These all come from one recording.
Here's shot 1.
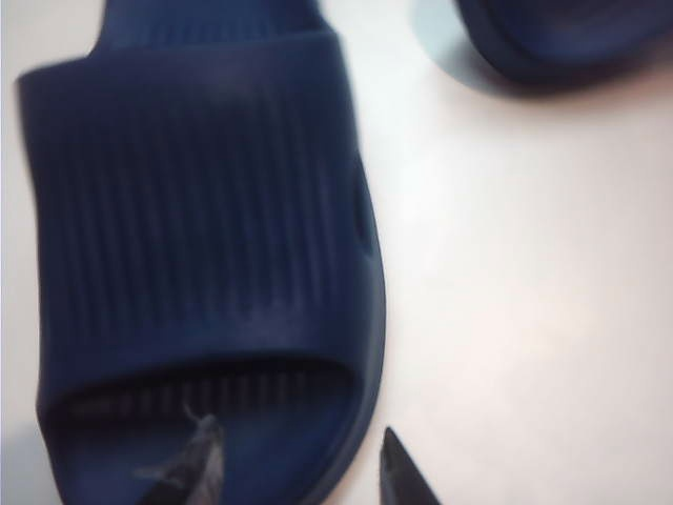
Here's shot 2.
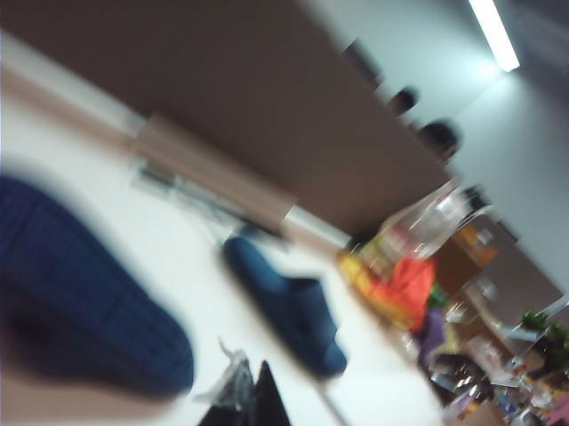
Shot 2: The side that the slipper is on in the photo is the left.
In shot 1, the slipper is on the right.
